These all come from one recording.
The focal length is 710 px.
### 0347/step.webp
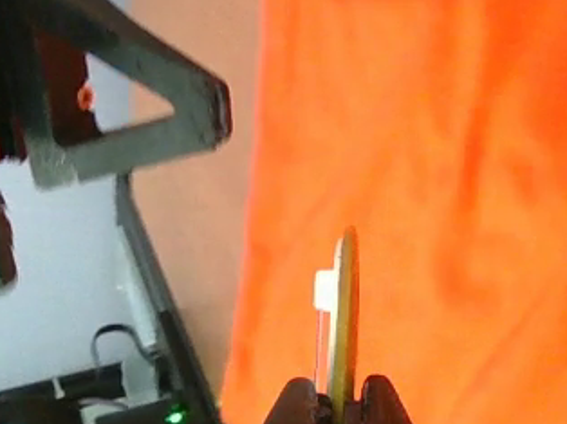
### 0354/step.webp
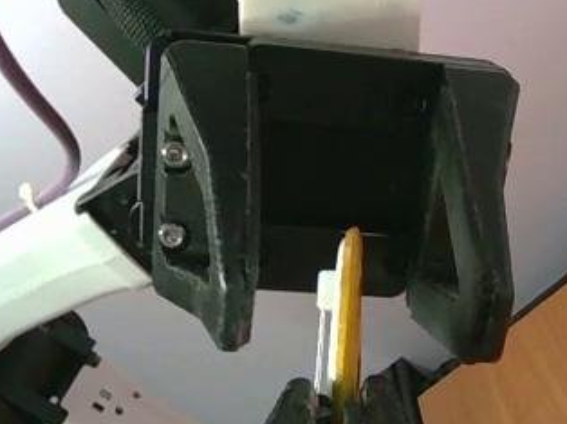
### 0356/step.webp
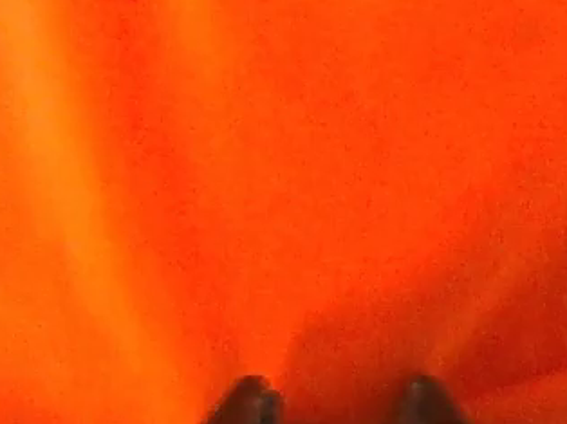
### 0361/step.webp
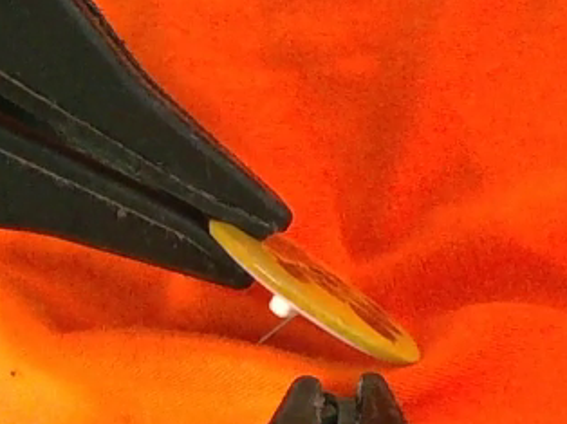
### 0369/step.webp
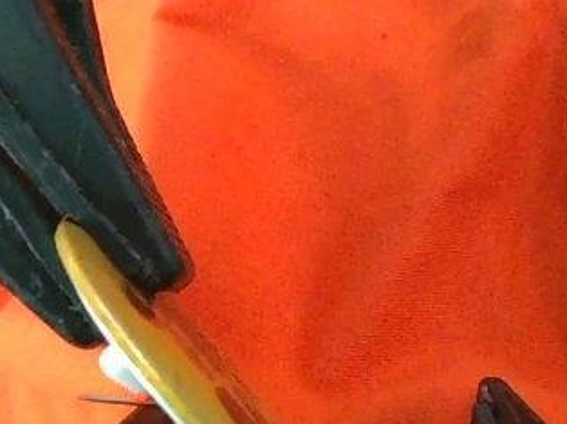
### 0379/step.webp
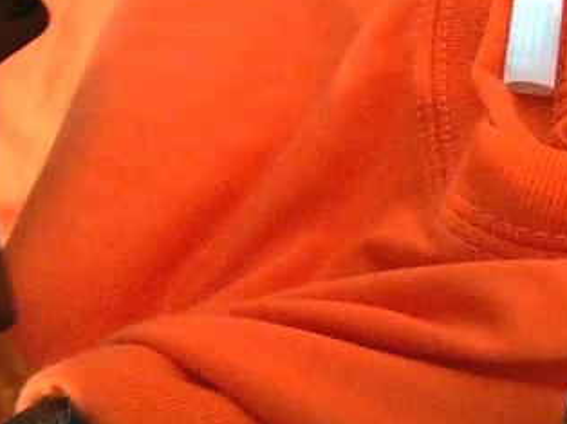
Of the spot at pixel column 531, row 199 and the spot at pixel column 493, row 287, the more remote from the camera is the spot at pixel column 531, row 199.
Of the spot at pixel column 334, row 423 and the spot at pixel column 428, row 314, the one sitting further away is the spot at pixel column 428, row 314.
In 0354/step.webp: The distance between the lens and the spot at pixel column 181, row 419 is 52.0cm.
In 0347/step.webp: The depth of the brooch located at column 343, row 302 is 9.8cm.
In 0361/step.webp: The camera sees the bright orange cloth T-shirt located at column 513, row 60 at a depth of 15.2cm.
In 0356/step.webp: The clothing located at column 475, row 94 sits 9.7cm from the camera.
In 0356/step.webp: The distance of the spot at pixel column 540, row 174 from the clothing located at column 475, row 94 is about 1.4cm.
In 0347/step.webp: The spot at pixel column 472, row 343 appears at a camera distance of 18.1cm.
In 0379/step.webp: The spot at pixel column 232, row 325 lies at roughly 10.8cm from the camera.
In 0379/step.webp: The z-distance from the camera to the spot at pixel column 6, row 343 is 12.1cm.
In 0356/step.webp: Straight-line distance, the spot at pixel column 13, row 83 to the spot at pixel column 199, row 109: 3.1cm.
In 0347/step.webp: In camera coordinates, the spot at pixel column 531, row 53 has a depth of 14.3cm.
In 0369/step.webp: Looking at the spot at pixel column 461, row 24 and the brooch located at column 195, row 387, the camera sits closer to the brooch located at column 195, row 387.
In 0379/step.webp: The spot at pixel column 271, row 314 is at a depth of 12.1cm.
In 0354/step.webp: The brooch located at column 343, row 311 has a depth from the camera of 9.9cm.
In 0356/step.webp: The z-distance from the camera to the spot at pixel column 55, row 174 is 10.9cm.
